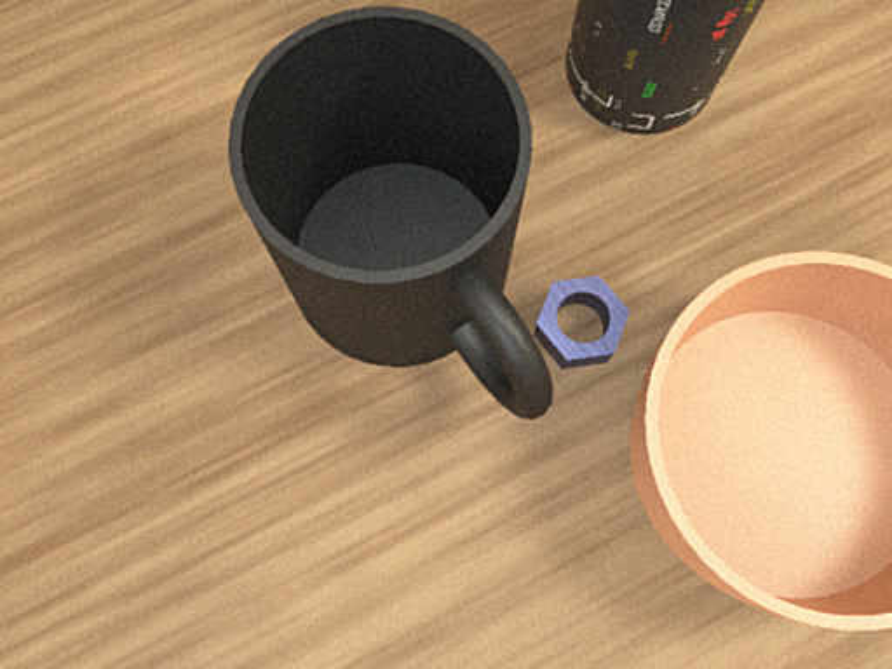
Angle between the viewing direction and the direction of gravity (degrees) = 15
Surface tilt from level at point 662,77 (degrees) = 90
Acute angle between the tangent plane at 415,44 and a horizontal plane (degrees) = 90
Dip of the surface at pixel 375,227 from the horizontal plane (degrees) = 0
